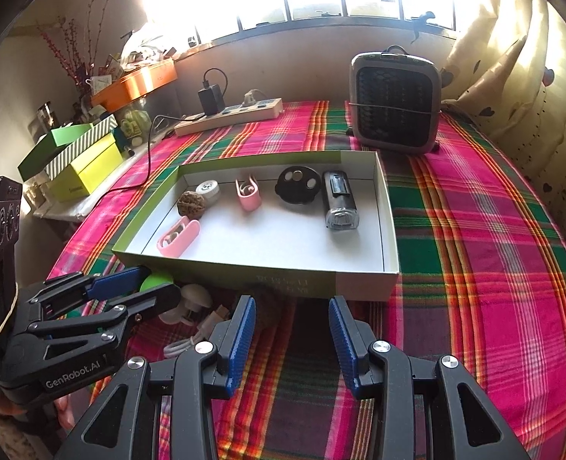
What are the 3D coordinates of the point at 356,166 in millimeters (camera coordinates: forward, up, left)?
(231, 67, -76)

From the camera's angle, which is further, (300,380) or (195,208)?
(195,208)

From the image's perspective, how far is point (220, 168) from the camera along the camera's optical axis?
268mm

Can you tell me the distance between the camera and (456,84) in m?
0.336

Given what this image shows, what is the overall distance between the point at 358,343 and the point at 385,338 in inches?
2.74

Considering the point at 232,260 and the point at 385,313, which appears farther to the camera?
the point at 232,260

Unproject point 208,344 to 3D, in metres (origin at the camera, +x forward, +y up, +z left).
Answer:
(0.077, -0.042, 0.028)

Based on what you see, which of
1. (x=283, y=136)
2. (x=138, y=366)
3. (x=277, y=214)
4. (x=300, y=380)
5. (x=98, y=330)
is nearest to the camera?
(x=138, y=366)

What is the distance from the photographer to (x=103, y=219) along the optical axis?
0.305 metres

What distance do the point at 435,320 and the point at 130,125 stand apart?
0.778 metres

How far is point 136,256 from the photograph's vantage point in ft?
0.564

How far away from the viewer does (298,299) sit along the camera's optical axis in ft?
0.529

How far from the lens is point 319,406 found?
10.8 cm

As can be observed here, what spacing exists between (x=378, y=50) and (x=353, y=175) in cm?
43.1

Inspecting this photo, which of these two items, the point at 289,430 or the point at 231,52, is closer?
the point at 289,430

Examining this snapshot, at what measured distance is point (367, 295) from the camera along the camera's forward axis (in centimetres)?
14.2

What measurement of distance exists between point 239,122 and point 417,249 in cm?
42.3

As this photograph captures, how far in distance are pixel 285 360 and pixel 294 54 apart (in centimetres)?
62.9

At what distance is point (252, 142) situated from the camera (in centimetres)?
35.7

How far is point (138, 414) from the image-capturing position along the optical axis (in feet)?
0.136

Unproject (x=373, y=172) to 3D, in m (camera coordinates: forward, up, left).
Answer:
(0.231, 0.062, -0.094)

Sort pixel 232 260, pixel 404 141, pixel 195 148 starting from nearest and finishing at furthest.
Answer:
pixel 232 260 → pixel 404 141 → pixel 195 148

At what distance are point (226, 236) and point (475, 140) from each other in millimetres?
447
